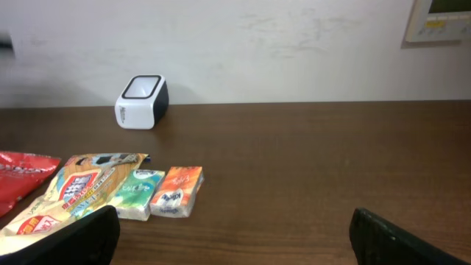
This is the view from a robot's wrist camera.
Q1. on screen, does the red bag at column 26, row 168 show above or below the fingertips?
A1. above

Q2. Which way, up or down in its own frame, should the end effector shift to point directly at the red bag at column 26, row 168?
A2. down

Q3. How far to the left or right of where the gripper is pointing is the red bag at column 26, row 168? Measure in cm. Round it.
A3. 32 left

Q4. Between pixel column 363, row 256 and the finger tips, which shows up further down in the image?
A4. pixel column 363, row 256

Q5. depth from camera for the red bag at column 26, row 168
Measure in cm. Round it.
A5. 37

